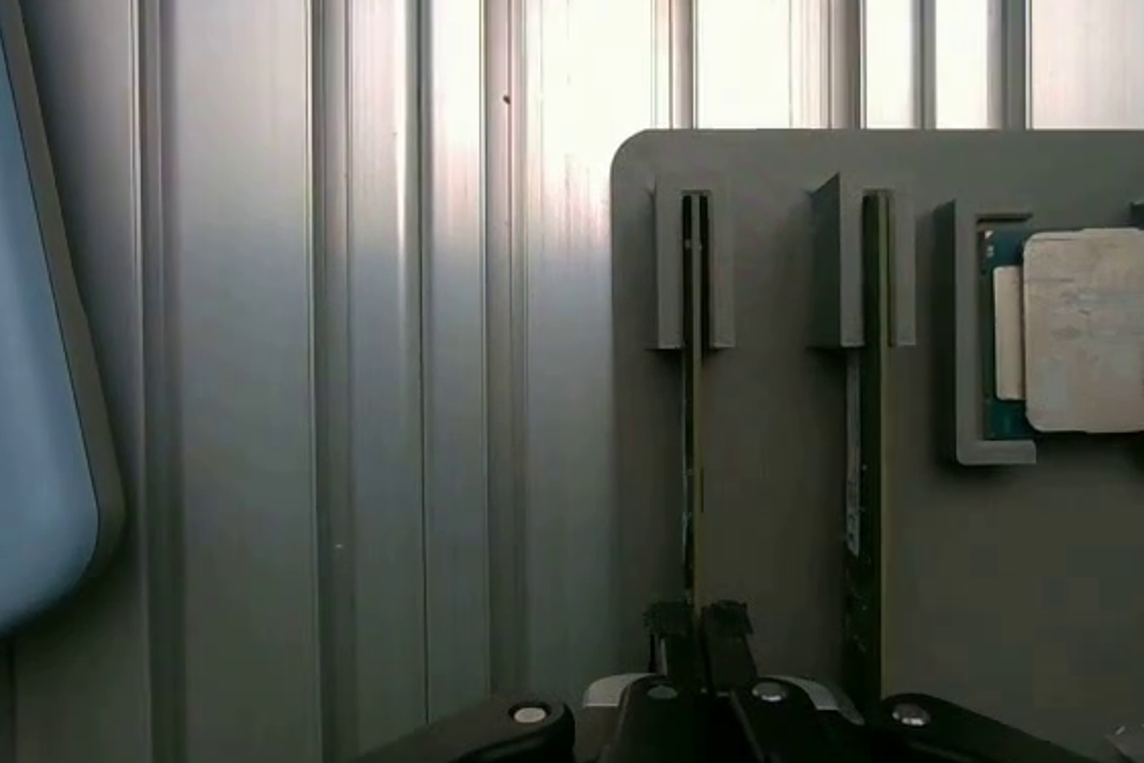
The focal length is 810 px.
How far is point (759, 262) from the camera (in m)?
0.18
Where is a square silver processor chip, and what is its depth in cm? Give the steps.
Position in the image: (1120, 333)
Opposite edges: (1118, 229), (1118, 431)
Apparent size = 431 − 229 = 202 px
Actual size ≈ 4.3 cm
Depth = focal length × actual size ÷ apparent size = 810 × 4.3 ÷ 202 = 17.2 cm
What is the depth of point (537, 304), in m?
0.19
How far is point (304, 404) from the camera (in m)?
0.18
